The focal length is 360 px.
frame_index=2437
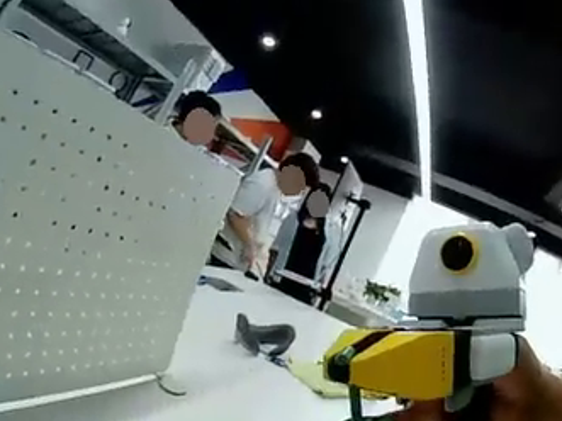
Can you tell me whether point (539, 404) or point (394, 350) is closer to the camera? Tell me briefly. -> Depth-wise, of point (539, 404) and point (394, 350), the nearer is point (394, 350).
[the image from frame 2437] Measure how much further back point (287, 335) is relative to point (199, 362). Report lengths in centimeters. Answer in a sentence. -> Point (287, 335) is more remote from the camera than point (199, 362) by 23.8 cm.
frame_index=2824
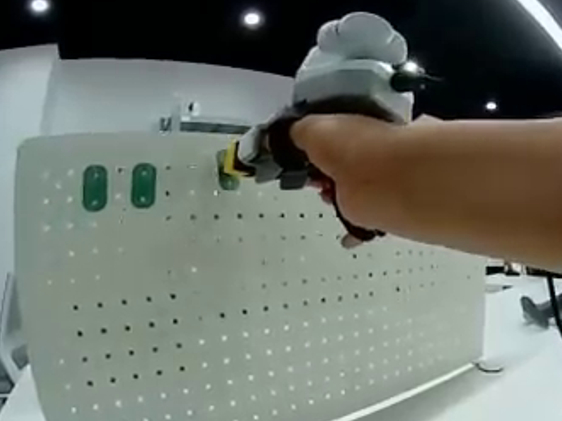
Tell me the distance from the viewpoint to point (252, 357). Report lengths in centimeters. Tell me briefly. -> The range from the camera to point (252, 357) is 38.0 cm.
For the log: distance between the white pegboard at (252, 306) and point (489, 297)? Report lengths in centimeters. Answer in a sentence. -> Point (489, 297) lies at a distance from the white pegboard at (252, 306) of about 119.3 cm.
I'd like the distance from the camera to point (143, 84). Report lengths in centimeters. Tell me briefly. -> The depth at point (143, 84) is 269.2 cm.
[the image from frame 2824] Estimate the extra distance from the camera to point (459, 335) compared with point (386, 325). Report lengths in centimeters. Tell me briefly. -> Depth-wise, point (459, 335) exceeds point (386, 325) by 7.8 cm.
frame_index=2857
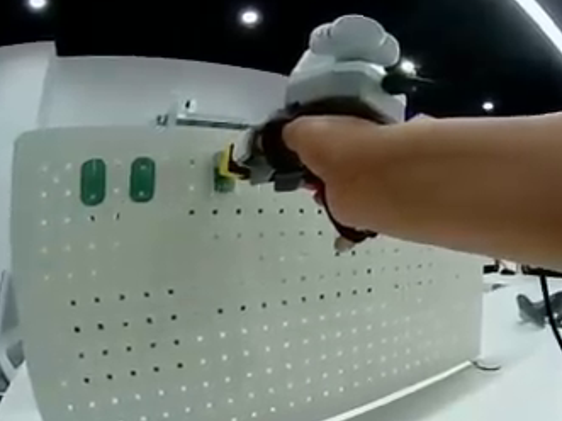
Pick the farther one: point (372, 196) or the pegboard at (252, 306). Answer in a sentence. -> Measured from the camera, the farther of point (372, 196) and the pegboard at (252, 306) is the pegboard at (252, 306).
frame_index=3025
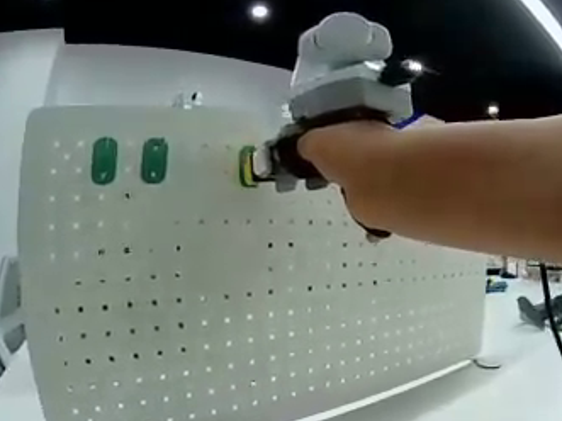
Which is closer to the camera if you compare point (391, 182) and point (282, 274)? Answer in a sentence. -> Comparing point (391, 182) with point (282, 274), the nearer to the camera is point (391, 182).
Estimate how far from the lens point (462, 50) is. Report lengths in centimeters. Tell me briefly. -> The z-distance from the camera to point (462, 50) is 315.2 cm.
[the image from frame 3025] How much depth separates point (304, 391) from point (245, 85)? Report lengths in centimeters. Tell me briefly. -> Relative to point (304, 391), point (245, 85) is further back by 267.8 cm.
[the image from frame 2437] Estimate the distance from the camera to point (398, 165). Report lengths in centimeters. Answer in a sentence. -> The estimated depth of point (398, 165) from the camera is 524.7 cm.
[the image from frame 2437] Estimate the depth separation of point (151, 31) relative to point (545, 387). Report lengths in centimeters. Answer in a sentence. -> Point (151, 31) sits deeper in the scene than point (545, 387), by 261.2 cm.
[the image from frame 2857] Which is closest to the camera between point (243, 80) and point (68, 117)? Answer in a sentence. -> Of the two, point (243, 80) and point (68, 117), the one nearest the camera is point (68, 117).
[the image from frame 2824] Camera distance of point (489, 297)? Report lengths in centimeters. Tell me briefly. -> Looking through the camera, point (489, 297) is about 120.0 cm away.
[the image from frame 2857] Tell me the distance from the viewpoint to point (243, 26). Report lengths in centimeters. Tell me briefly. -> The camera's distance to point (243, 26) comes out to 296.5 cm.
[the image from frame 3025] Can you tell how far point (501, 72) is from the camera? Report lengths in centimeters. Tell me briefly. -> The camera's distance to point (501, 72) comes out to 335.9 cm.
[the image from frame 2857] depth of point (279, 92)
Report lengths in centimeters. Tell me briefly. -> The distance from the camera to point (279, 92) is 328.9 cm.
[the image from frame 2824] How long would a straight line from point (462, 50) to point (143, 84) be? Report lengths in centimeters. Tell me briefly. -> The Euclidean distance from point (462, 50) to point (143, 84) measures 305.8 cm.
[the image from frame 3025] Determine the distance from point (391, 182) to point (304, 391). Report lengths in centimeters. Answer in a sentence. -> A string stretched from point (391, 182) to point (304, 391) would measure 32.3 cm.
